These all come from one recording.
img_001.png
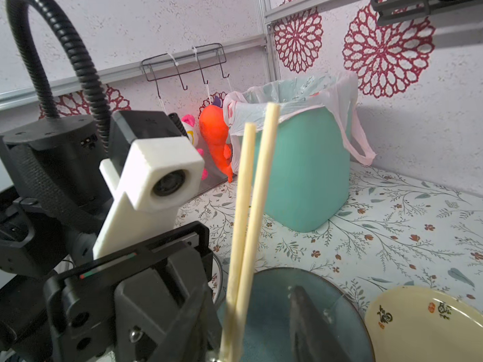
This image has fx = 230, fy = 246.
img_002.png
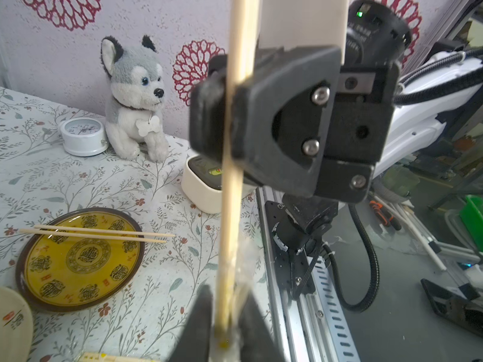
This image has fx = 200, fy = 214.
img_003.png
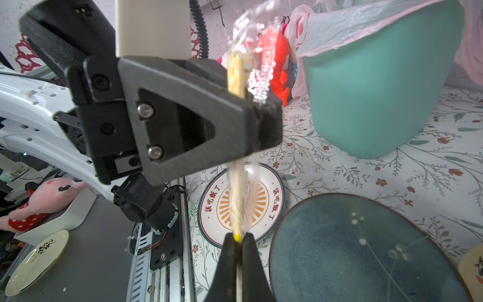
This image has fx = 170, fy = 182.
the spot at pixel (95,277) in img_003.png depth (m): 0.383
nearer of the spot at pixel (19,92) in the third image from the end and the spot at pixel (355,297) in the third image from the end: spot at pixel (355,297) in the third image from the end
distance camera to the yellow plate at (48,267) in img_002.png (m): 0.267
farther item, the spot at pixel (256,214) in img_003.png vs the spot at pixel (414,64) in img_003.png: spot at pixel (256,214) in img_003.png
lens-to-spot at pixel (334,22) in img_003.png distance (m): 0.235
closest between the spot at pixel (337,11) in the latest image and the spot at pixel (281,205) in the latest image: spot at pixel (337,11) in the latest image
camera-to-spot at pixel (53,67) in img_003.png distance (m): 0.144
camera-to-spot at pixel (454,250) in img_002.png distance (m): 0.626
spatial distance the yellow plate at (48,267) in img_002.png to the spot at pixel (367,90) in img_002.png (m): 0.397
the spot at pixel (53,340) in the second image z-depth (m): 0.219
